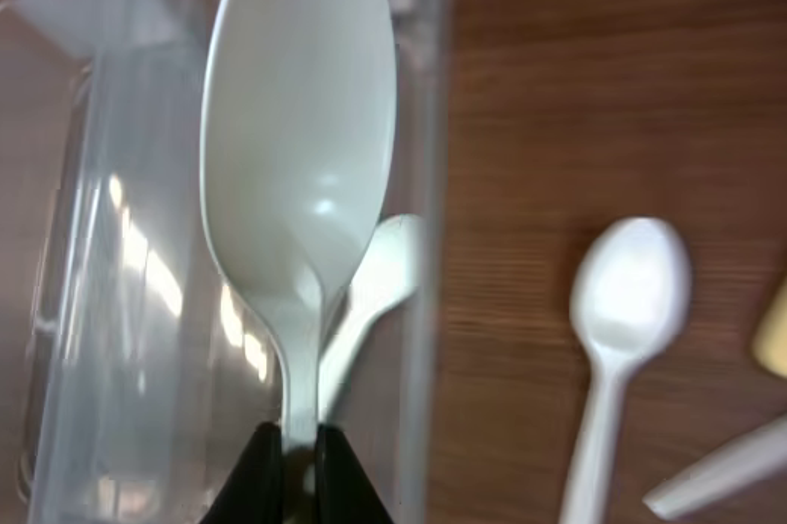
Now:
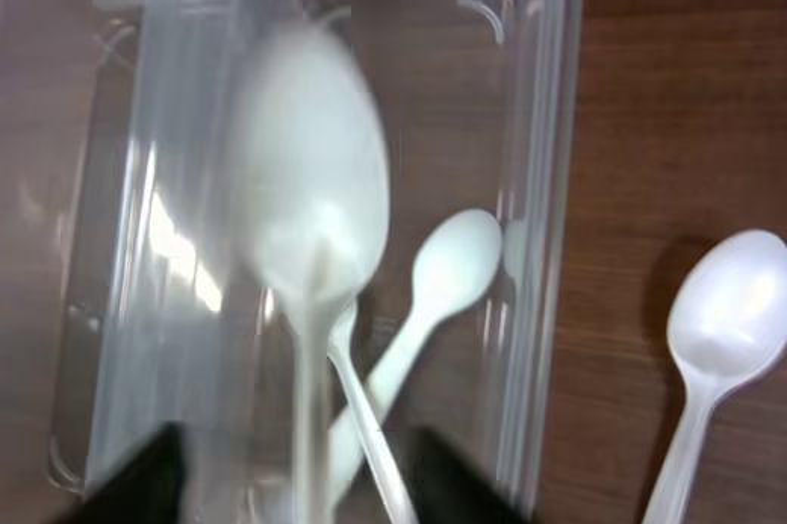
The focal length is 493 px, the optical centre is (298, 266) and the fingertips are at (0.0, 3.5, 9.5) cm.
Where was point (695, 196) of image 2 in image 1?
[590, 192]
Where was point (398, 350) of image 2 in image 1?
[338, 346]
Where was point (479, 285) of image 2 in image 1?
[411, 281]
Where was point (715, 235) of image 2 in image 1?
[604, 225]
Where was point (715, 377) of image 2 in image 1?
[622, 354]
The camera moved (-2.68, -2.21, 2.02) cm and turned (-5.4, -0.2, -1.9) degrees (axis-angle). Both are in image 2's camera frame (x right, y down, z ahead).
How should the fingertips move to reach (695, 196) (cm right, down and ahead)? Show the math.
Same point in image 1: (590, 192)
Lens distortion: small
With the camera's turn undone = (590, 192) rotated by (5.4, 0.2, 1.9) degrees = (601, 154)
Parallax in x = 601 - 695 = -94 px
Pixels from centre = 601 - 298 = 303 px
Depth = (focal length × move right - pixels from centre × move ahead) / parallax = (493 × (-2.68) - 303 × 2.02) / (-94) = (-1321.24 - 612.06) / (-94) = -1933.3 / (-94) = 20.6 cm
Right of the camera ≈ 16.9 cm
Down from the camera ≈ -3.0 cm
From the fingertips = (right, down, depth) - fingertips = (16.9, -3.0, 20.6) - (0.0, 3.5, 9.5) = (16.9, -6.5, 11.1) cm
Between the fingers? no
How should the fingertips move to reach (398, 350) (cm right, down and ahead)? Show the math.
Same point in image 1: (338, 346)
Lens distortion: small
With the camera's turn undone = (338, 346) rotated by (5.4, 0.2, 1.9) degrees = (337, 300)
Parallax in x = 337 - 398 = -61 px
Pixels from centre = 337 - 298 = 39 px
Depth = (focal length × move right - pixels from centre × move ahead) / parallax = (493 × (-2.68) - 39 × 2.02) / (-61) = (-1321.24 - 78.78) / (-61) = -1400.02 / (-61) = 23.0 cm
Right of the camera = (x - centre x) × depth / focal length = (398 - 298) × 23.0 / 493 = 4.7 cm
Down from the camera = (y - centre y) × depth / focal length = (350 - 266) × 23.0 / 493 = 3.9 cm
From the fingertips = (right, down, depth) - fingertips = (4.7, 3.9, 23.0) - (0.0, 3.5, 9.5) = (4.7, 0.4, 13.5) cm
Between the fingers? no
